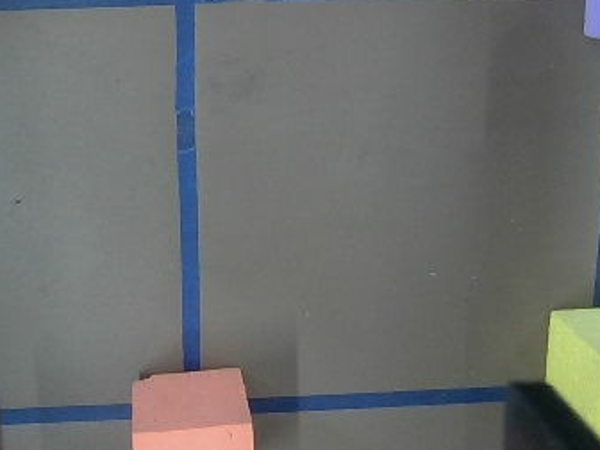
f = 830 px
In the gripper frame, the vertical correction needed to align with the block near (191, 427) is 13 cm down.
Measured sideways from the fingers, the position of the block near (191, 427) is 1 cm to the left.
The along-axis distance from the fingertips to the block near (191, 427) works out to 24 cm.
